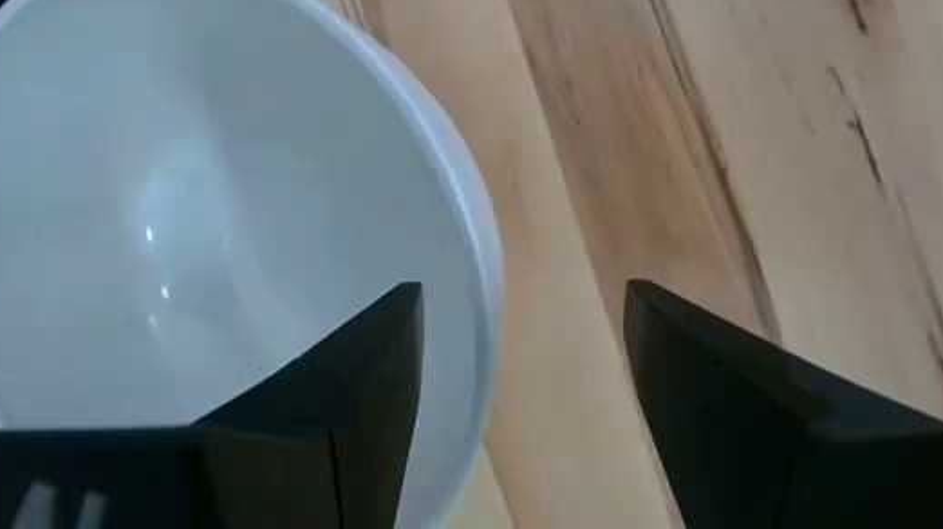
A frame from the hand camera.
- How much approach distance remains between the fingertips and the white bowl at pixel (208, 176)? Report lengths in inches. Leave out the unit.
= 2.6
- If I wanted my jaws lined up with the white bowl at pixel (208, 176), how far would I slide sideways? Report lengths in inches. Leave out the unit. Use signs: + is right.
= -3.4
